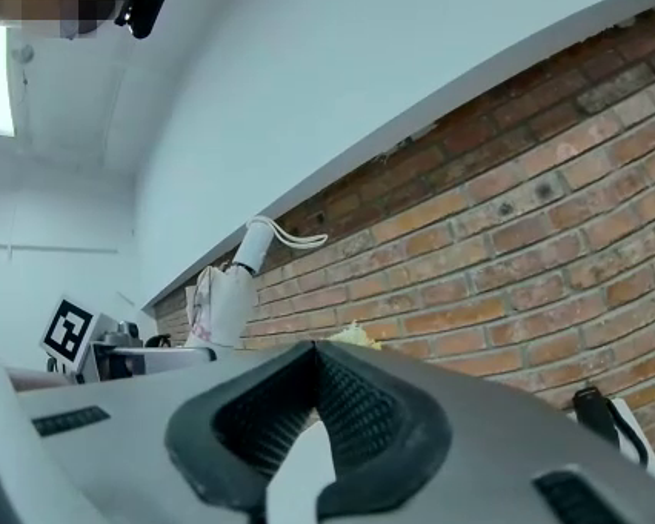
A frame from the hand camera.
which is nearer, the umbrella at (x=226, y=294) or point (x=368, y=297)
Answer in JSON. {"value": "umbrella at (x=226, y=294)"}
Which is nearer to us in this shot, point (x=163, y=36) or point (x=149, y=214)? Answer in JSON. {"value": "point (x=163, y=36)"}
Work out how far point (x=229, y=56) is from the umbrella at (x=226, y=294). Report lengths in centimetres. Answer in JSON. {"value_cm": 116.4}
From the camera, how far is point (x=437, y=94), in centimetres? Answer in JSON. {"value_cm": 32.4}
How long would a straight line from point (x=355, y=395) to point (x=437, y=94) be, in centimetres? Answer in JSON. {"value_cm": 45.7}
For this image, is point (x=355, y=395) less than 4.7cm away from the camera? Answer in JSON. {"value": false}
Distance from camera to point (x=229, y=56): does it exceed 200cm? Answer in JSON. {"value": false}
